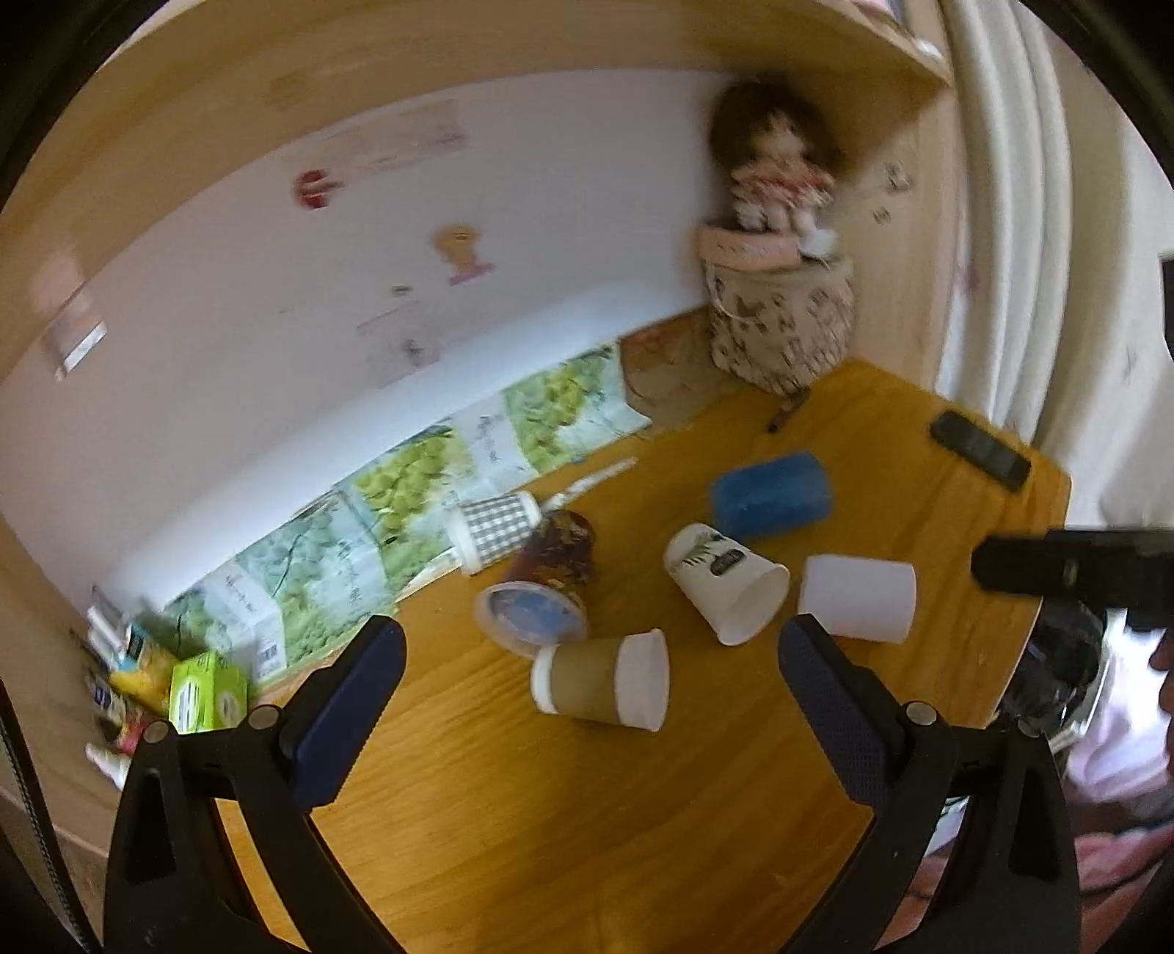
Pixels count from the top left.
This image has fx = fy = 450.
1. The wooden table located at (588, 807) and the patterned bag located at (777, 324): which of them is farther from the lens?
the patterned bag
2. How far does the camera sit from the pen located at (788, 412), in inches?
20.0 inches
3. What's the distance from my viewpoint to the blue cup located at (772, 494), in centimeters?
36.6 centimeters
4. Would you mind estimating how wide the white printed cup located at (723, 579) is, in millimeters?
61 millimeters
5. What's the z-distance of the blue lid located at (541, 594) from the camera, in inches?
12.2 inches
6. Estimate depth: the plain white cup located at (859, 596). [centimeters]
28.0 centimeters
